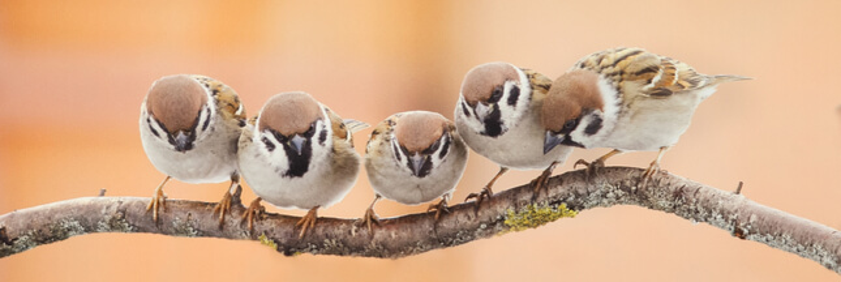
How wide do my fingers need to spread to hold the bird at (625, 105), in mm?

77 mm

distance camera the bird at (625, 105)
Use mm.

567 mm

